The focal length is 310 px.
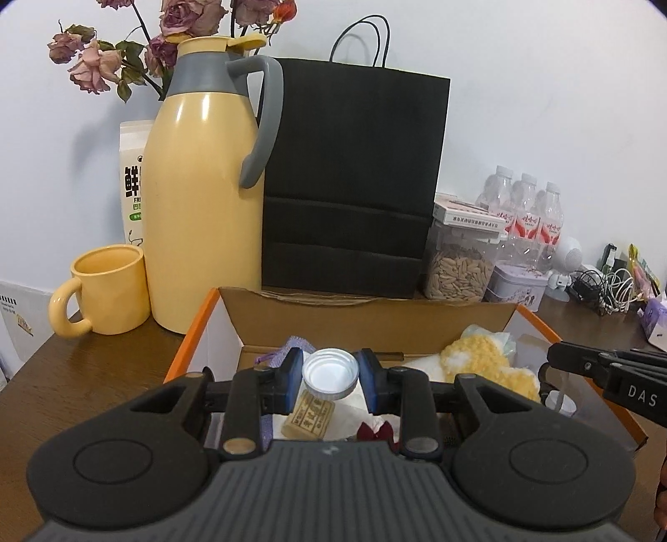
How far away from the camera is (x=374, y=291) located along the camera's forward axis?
459mm

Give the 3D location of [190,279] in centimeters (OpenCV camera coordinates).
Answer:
(-14.2, 0.1, 29.1)

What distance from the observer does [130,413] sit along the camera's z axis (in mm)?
62

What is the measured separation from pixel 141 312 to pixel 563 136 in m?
0.796

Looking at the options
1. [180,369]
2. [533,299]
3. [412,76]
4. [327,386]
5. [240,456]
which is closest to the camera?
[240,456]

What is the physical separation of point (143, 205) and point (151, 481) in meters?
0.307

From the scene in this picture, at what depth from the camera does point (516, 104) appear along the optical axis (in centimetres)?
44.7

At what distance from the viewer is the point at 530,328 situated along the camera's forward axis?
0.942 feet

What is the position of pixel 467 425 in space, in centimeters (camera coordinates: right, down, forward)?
(3.7, 4.1, 7.4)

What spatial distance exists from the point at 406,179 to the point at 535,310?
12.99 inches

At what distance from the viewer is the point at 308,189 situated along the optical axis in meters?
0.412

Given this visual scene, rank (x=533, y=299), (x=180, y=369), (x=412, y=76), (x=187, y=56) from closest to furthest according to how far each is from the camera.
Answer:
(x=180, y=369)
(x=187, y=56)
(x=412, y=76)
(x=533, y=299)

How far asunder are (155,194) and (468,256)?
414 mm

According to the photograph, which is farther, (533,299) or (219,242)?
(533,299)

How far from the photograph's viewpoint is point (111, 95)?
419 millimetres

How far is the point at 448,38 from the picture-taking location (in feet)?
1.320

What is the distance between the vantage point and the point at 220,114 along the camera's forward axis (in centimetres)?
25.0

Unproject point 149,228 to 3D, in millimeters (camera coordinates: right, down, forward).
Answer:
(-188, -52, 278)

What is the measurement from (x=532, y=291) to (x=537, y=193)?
0.220 m

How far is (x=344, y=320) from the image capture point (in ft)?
0.984

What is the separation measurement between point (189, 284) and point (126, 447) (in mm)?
265

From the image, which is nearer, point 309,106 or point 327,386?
point 327,386

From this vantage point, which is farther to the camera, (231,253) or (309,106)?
(309,106)
